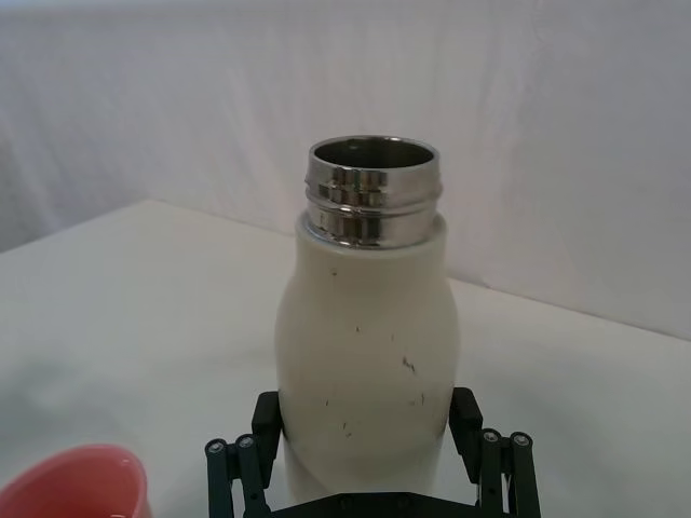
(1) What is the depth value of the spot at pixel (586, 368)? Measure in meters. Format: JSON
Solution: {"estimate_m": 0.360}
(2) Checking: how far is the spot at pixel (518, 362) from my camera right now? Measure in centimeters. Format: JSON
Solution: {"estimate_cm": 37.1}
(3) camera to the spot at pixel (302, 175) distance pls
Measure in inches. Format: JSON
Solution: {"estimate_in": 21.1}
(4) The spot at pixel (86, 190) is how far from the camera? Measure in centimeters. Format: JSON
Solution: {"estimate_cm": 83.1}
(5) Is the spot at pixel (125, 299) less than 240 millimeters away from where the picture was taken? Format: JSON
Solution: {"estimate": false}
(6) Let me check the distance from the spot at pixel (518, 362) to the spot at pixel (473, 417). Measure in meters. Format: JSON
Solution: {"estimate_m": 0.242}
